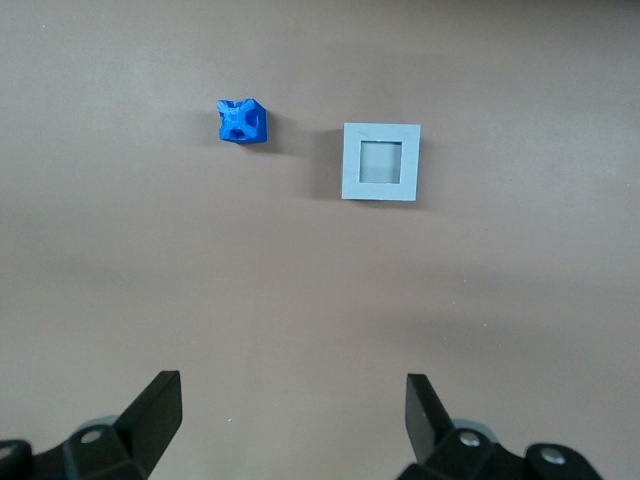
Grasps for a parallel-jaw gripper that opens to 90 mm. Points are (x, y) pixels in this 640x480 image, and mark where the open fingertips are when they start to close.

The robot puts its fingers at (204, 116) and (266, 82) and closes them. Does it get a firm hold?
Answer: No

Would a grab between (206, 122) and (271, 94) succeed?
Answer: Yes

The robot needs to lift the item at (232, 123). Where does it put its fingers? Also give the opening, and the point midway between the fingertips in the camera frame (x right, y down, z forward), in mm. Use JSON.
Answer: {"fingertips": [[210, 112], [269, 121]], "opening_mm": 73, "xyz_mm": [-104, -151, 472]}

